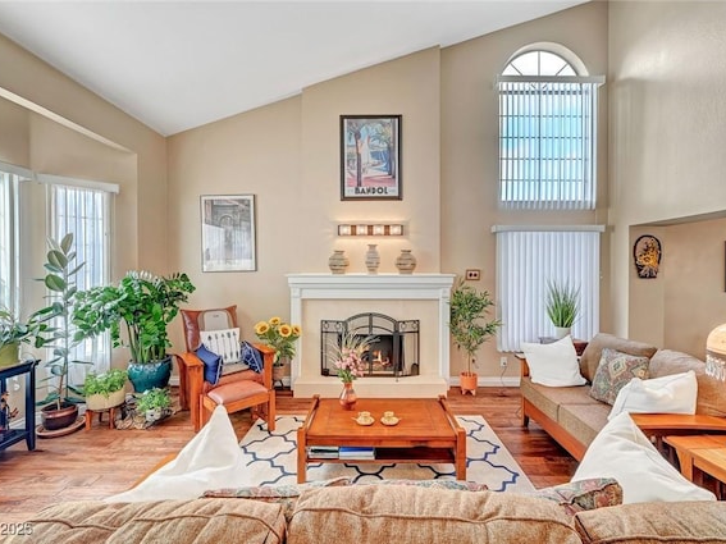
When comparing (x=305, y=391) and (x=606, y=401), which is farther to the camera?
(x=305, y=391)

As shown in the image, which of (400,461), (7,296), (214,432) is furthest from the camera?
(7,296)

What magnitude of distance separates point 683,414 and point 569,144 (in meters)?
3.36

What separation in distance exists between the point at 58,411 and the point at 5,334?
0.84m

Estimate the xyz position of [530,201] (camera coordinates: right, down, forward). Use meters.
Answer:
(2.04, -0.86, 4.41)

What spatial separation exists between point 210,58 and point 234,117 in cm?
123

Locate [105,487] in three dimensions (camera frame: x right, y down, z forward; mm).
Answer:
(-1705, 1426, 2463)

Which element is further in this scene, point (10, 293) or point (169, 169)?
point (169, 169)

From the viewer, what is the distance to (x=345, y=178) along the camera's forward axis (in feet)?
14.1

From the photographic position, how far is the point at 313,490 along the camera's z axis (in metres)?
0.93

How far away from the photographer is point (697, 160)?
3.12 metres

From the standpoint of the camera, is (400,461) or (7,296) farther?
(7,296)

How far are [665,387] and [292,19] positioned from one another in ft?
12.6

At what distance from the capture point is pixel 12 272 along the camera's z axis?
3340 millimetres

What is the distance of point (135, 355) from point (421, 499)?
3.65 meters

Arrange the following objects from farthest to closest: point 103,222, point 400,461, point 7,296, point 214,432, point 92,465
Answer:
point 103,222 → point 7,296 → point 92,465 → point 400,461 → point 214,432

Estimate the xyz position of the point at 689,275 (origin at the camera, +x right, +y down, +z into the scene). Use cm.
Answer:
(368, 4, 406)

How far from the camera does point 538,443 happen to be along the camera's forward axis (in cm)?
298

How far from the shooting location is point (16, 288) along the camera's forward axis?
3.37 metres

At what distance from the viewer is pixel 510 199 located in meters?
4.44

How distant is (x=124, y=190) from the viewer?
408cm

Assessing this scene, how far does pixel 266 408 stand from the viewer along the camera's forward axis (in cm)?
334

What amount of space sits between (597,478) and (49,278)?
4.02 meters
